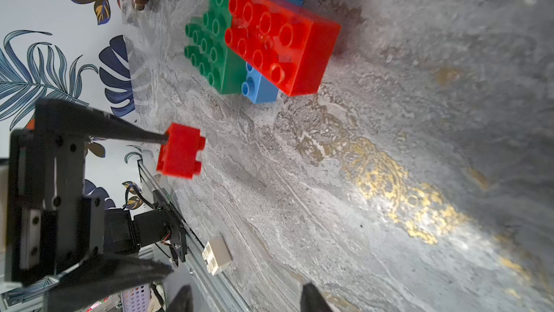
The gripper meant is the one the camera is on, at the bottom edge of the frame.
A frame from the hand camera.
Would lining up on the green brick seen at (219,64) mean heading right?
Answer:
no
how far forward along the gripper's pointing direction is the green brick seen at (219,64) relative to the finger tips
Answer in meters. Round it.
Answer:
0.12 m ahead.
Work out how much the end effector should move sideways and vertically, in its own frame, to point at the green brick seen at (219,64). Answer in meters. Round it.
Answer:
The gripper should go 0.02 m to the left and 0.06 m up.
